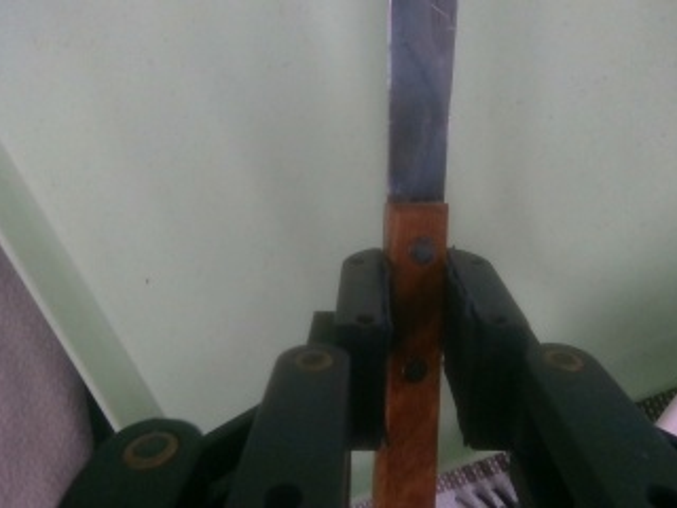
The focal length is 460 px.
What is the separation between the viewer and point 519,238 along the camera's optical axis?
0.433 ft

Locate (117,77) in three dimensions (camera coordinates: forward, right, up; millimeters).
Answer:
(147, -68, 55)

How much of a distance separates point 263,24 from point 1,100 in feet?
0.299

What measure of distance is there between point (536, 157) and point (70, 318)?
154mm

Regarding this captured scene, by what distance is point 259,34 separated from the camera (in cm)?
13.6

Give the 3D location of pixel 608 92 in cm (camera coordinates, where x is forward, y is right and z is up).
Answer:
(12.0, 7.4, 4.4)

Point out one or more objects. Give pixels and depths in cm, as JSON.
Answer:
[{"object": "brown riveted handle", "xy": [415, 318], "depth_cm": 8.8}, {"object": "blade", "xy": [422, 109], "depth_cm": 8.1}, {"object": "tray", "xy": [187, 159], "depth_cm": 14.7}]

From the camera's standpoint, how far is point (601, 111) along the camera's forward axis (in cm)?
12.1

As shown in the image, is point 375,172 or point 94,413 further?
point 94,413

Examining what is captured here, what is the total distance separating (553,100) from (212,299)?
12.0cm

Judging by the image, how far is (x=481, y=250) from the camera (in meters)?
0.135

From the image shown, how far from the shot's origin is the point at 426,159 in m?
0.083

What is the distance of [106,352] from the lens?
0.524ft

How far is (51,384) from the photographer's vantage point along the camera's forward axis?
0.205m

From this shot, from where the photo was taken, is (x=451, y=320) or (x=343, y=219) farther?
(x=343, y=219)

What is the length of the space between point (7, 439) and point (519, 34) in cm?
23.5

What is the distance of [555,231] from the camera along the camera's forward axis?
0.129 meters
